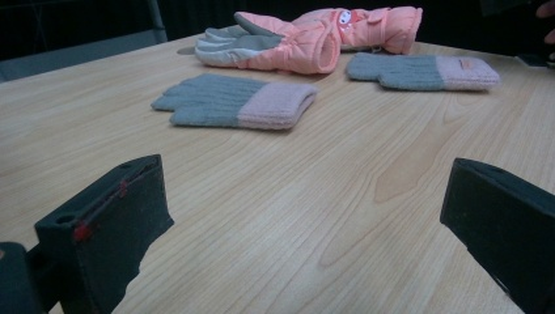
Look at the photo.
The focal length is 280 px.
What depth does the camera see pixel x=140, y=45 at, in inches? Approximately 58.8 in.
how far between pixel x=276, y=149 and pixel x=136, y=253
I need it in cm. Approximately 15.9 cm.
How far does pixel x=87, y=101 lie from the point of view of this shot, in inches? Approximately 12.4 in.
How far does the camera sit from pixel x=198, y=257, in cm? Approximately 14.9 cm.
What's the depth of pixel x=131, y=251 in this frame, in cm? Approximately 7.2 cm.
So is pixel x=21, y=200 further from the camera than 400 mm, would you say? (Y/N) N.
